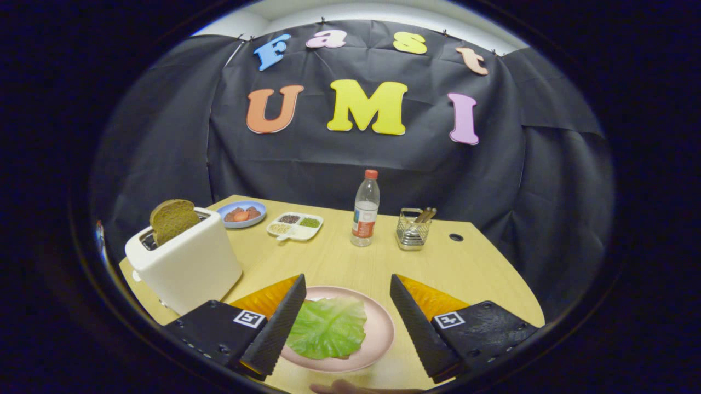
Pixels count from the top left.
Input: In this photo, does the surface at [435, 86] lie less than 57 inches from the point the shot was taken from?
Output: yes
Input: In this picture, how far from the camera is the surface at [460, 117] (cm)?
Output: 63.8 centimeters
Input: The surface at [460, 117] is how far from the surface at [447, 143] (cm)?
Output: 18.2 centimeters
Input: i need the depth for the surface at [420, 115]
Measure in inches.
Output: 26.5 inches
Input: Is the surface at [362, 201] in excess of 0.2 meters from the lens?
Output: yes
